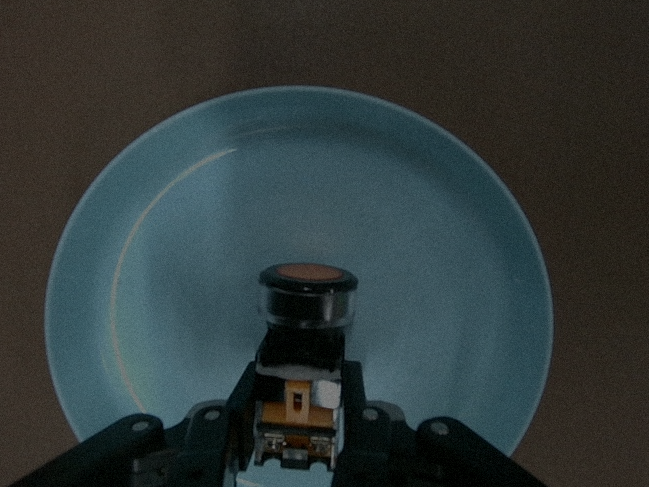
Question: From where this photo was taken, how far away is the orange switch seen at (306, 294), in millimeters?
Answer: 127 mm

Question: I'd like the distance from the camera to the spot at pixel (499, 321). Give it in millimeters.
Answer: 156 mm

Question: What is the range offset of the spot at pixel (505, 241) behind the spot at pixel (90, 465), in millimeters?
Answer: 54 mm

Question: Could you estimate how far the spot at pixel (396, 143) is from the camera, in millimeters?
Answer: 142 mm

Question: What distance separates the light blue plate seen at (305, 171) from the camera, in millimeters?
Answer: 145 mm

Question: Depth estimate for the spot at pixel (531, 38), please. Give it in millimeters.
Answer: 144 mm

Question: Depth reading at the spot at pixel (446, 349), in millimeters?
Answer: 162 mm

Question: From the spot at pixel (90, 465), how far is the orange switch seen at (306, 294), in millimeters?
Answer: 70 mm

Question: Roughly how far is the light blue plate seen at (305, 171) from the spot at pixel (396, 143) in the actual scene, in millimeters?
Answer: 34 mm

